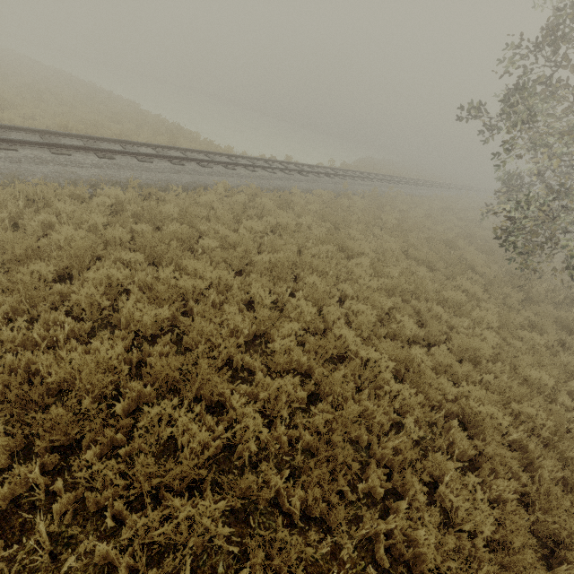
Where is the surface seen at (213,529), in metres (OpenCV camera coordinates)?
(-0.66, 2.18, 2.58)

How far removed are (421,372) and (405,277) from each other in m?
3.52

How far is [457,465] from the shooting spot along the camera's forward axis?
13.2ft

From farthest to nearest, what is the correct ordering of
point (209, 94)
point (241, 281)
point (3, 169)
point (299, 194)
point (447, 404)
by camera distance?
point (209, 94), point (299, 194), point (3, 169), point (241, 281), point (447, 404)

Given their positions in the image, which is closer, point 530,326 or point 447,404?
point 447,404

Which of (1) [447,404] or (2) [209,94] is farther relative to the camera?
(2) [209,94]

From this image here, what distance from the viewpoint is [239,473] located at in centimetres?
345

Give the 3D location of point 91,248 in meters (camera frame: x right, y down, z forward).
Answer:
(-3.91, -0.76, 5.75)

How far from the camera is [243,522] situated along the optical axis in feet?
10.1

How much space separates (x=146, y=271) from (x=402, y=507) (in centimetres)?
554

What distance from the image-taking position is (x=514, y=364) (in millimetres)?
6496

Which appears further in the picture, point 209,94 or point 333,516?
point 209,94

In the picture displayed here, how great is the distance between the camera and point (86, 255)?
5453mm

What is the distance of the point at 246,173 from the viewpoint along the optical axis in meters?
13.0

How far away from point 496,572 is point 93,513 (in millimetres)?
4197

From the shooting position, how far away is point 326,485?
10.3ft

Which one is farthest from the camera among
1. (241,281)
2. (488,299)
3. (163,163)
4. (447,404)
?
(163,163)

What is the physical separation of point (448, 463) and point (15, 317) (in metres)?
6.62

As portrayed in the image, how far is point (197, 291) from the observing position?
552 cm

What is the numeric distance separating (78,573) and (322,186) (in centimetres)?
1601

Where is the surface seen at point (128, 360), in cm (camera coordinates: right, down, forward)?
(-229, 107, 416)
